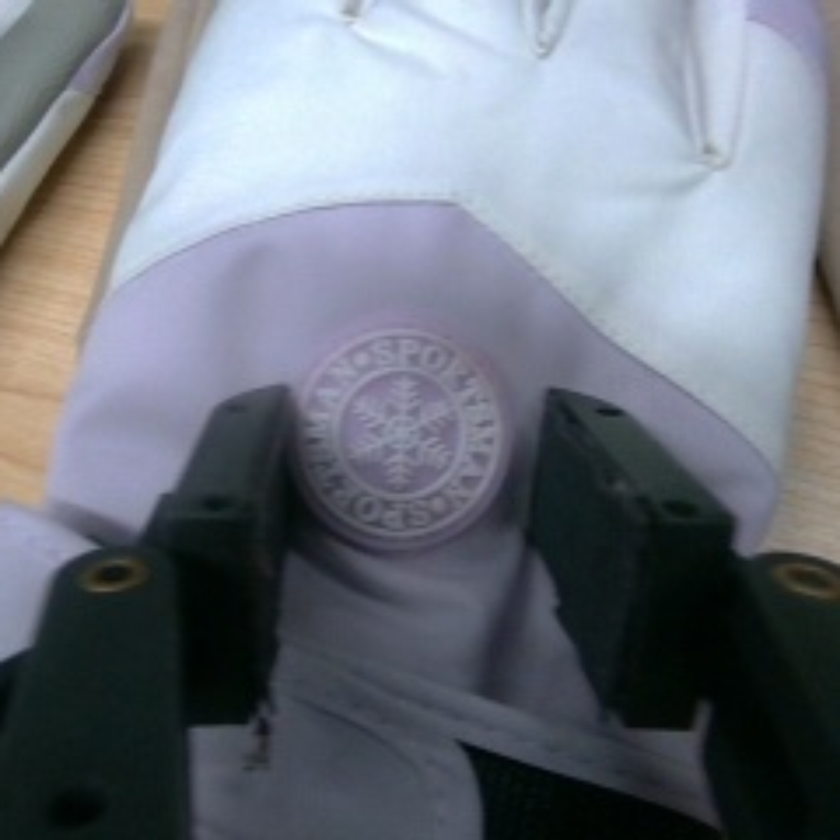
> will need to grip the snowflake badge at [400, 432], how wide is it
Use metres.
0.025 metres
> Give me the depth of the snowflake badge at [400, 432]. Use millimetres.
91 millimetres
